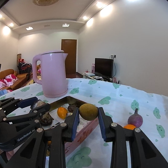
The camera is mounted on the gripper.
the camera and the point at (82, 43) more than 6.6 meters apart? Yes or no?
no

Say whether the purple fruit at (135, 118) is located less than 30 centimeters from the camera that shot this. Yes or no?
yes

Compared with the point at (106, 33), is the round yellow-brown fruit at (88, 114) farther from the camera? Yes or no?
no

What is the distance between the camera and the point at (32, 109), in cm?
11.6 centimeters

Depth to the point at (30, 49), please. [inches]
128.5 inches

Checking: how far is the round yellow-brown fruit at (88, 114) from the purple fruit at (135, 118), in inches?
6.4 inches

